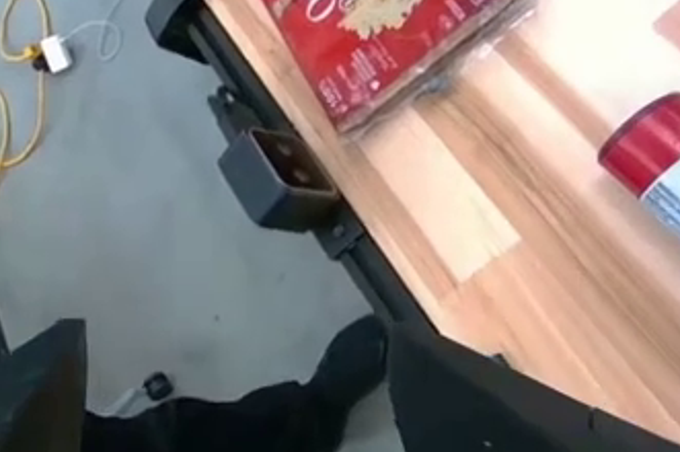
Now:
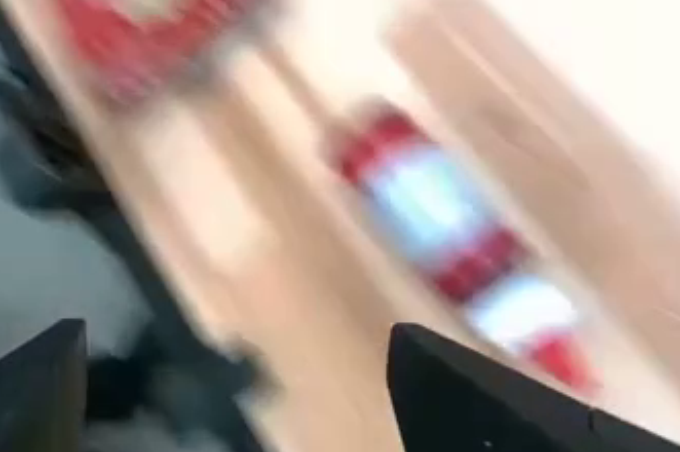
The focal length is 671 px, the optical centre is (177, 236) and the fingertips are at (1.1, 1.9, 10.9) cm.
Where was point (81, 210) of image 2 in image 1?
[314, 230]
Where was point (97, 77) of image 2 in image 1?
[324, 95]
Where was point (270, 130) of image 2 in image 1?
[523, 135]
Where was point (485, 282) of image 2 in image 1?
out of view
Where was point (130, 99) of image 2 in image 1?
[360, 115]
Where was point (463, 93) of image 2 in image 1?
out of view
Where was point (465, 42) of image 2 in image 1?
out of view
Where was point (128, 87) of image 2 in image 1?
[358, 102]
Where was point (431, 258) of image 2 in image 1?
out of view
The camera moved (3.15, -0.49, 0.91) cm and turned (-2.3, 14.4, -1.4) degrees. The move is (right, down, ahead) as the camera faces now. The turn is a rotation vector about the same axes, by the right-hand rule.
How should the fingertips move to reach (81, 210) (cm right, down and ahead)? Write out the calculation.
Match in image 1: (314, 230)
Lens distortion: small
With the camera's turn undone = (314, 230) rotated by (2.3, -14.4, 1.4) degrees = (144, 205)
Shift in x = 144 - 81 = 63 px
Pixels from centre = 144 - 177 = -33 px
Depth = (focal length * move right - pixels from centre * move ahead) / shift = (671 * 3.15 - (-33) * 0.91) / 63 = (2113.65 - (-30.03)) / 63 = 2143.68 / 63 = 34.0 cm
Right of the camera = (x - centre x) * depth / focal length = (81 - 177) * 34.0 / 671 = -4.9 cm
Down from the camera = (y - centre y) * depth / focal length = (210 - 236) * 34.0 / 671 = -1.3 cm
Offset = (right, down, depth) - fingertips = (-4.9, -1.3, 34.0) - (1.1, 1.9, 10.9) = (-6.0, -3.2, 23.1) cm
Would the fingertips close on that exact spot? no
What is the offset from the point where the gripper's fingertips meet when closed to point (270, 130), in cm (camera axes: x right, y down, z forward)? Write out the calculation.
Match in image 1: (523, 135)
Lens distortion: small
With the camera's turn undone = (523, 135) rotated by (2.3, -14.4, 1.4) degrees = (334, 123)
Shift in x = 334 - 270 = 64 px
Pixels from centre = 334 - 177 = 157 px
Depth = (focal length * move right - pixels from centre * move ahead) / shift = (671 * 3.15 - 157 * 0.91) / 64 = (2113.65 - 142.87) / 64 = 1970.78 / 64 = 30.8 cm
Right of the camera = (x - centre x) * depth / focal length = (270 - 177) * 30.8 / 671 = 4.3 cm
Down from the camera = (y - centre y) * depth / focal length = (130 - 236) * 30.8 / 671 = -4.9 cm
Offset = (right, down, depth) - fingertips = (4.3, -4.9, 30.8) - (1.1, 1.9, 10.9) = (3.2, -6.8, 19.9) cm
Would the fingertips close on that exact spot? no
